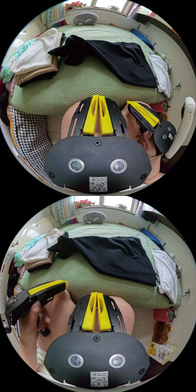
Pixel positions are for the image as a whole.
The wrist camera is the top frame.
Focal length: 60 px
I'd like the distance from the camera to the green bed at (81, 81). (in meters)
0.193
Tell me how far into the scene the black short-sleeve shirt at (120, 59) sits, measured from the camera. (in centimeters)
20.6
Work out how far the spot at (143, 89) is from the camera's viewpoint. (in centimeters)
23.0
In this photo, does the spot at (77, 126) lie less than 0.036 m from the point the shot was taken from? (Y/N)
N.
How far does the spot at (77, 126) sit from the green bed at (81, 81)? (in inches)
6.5
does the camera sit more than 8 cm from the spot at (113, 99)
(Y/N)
Y.
